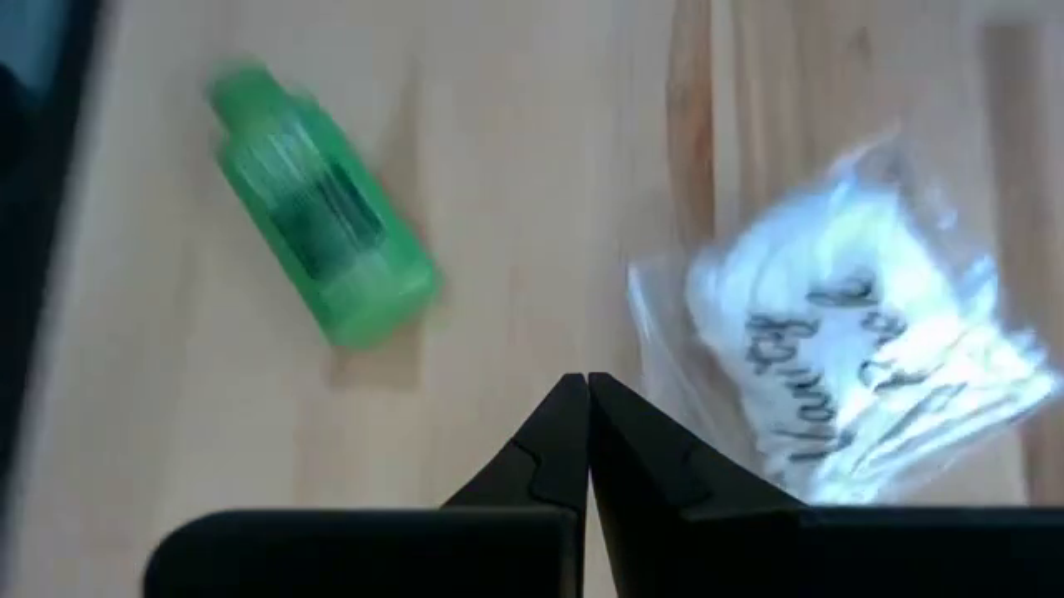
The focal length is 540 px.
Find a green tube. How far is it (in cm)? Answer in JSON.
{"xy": [316, 210], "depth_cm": 16.1}
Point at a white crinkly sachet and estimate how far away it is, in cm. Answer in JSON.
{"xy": [865, 366], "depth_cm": 14.3}
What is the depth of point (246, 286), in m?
0.18
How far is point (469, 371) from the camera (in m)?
0.17
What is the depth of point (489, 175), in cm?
18.5
